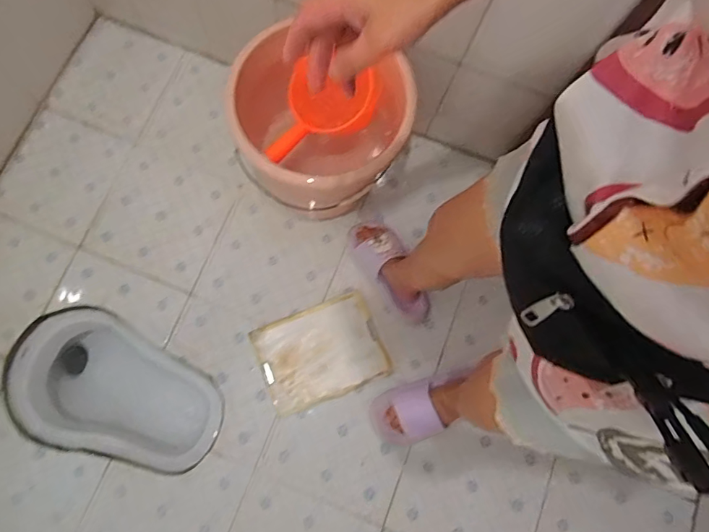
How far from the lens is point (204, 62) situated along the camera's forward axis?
4.090 ft

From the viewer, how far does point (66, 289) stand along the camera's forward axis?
1.08 m

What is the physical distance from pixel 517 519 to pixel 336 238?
74.2 cm

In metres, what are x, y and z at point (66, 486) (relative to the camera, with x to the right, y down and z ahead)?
(-0.632, 0.483, 0.998)

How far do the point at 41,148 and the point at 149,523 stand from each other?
3.079 ft

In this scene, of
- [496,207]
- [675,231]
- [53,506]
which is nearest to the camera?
[675,231]

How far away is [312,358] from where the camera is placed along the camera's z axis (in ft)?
3.68

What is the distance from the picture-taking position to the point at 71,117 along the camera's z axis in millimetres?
1177

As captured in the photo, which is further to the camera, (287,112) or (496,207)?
(287,112)

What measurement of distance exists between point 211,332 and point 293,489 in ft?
1.29

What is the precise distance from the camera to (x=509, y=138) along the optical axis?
115.7cm

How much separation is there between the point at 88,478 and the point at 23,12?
107.5 centimetres

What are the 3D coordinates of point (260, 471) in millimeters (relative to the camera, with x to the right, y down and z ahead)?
(-210, 457, 1049)

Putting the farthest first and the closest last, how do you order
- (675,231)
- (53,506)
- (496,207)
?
(53,506) > (496,207) > (675,231)

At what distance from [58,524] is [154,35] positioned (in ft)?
3.95

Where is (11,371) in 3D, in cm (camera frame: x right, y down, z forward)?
(-79.4, 24.5, 104.0)

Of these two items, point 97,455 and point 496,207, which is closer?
point 496,207

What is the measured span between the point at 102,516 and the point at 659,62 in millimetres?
1208

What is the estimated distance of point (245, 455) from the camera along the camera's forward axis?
1.06 m

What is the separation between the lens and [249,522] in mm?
1017

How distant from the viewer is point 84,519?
98.7 centimetres

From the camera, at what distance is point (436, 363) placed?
3.688ft
